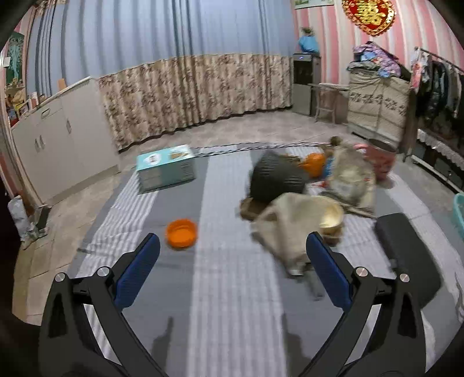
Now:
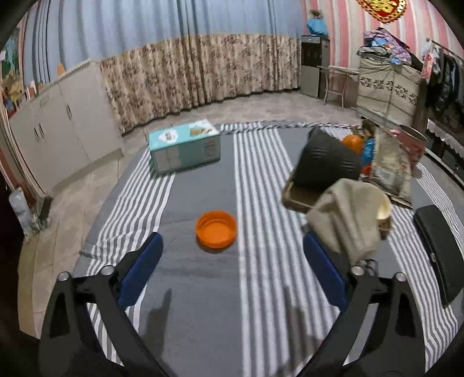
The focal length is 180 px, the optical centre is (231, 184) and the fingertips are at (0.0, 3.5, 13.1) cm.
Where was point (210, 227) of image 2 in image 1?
[177, 231]
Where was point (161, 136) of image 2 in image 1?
[147, 158]
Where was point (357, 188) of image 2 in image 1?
[298, 200]
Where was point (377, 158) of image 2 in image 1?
[334, 173]
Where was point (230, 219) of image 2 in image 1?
[193, 226]
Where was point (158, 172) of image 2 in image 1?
[144, 189]
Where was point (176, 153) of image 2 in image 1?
[158, 173]
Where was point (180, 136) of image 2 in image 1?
[162, 159]
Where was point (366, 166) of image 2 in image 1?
[325, 181]
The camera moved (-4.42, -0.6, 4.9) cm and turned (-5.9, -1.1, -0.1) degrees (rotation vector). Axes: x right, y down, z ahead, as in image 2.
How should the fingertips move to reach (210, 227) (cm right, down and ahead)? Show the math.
In image 1: (177, 231)
Lens distortion: too large to triangulate
Estimated depth ≈ 18.1 cm
Right of the camera ≈ -2.3 cm
Down from the camera ≈ 4.4 cm
From the fingertips = (right, down, depth) − fingertips = (-2.3, 4.4, 18.1) − (0.0, 3.5, 13.1) = (-2.3, 0.9, 5.0) cm
Would the fingertips close on that exact spot? no
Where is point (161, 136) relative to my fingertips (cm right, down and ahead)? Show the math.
In image 1: (147, 158)
Lens distortion: too large to triangulate
Estimated depth ≈ 26.3 cm
Right of the camera ≈ -11.2 cm
Down from the camera ≈ -7.6 cm
From the fingertips = (right, down, depth) − fingertips = (-11.2, -7.6, 26.3) − (0.0, 3.5, 13.1) = (-11.2, -11.1, 13.2) cm
Would the fingertips close on that exact spot? no
